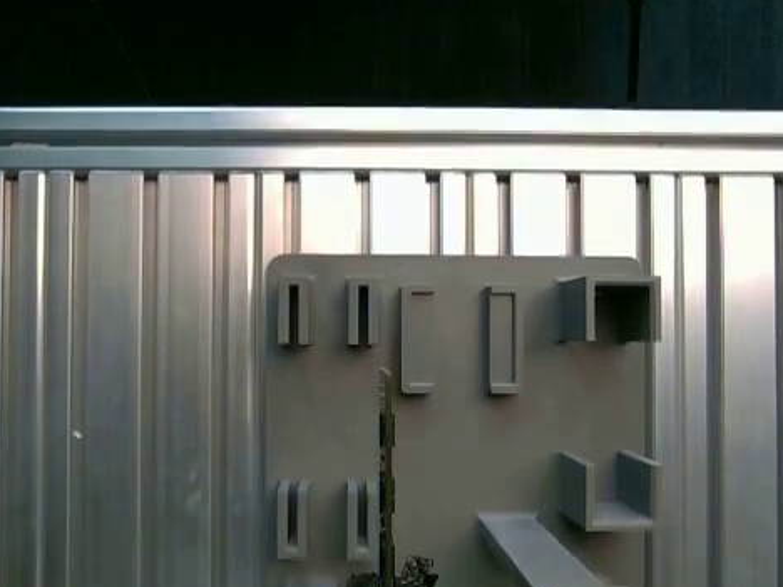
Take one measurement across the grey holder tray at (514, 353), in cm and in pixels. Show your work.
Physical size ~ 20.1 cm
Opposite edges: (266, 461), (655, 465)
Size in pixels = sqrt((655 - 266)**2 + (465 - 461)**2) = 389 px
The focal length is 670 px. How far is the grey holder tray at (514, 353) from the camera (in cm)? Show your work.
Depth = focal length * physical size / size in pixels = 670 * 20.1 / 389 = 34.6 cm
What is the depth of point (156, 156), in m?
0.372
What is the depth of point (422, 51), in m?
1.186
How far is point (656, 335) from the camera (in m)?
0.327
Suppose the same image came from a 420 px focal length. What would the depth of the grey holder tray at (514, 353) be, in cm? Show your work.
Depth = focal length * physical size / size in pixels = 420 * 20.1 / 389 = 21.7 cm
